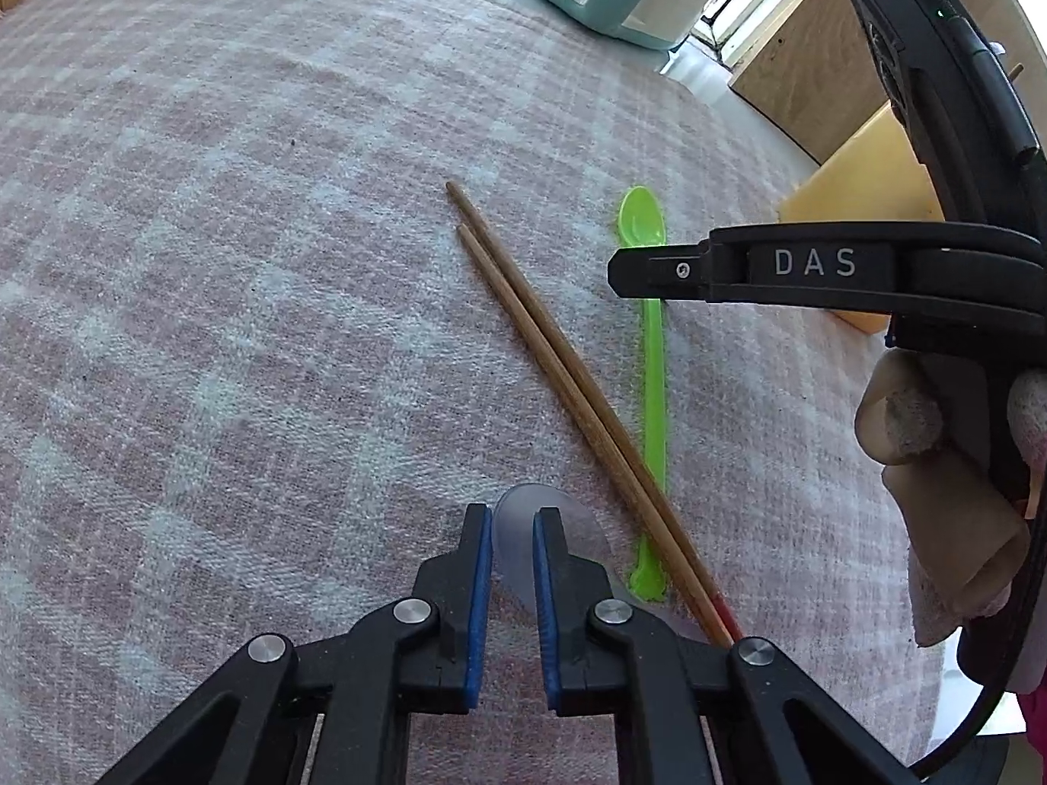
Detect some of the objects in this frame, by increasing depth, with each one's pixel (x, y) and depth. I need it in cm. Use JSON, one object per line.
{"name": "clear plastic spoon", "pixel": [515, 512], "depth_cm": 12.8}
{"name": "green plastic spoon", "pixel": [640, 218], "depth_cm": 19.8}

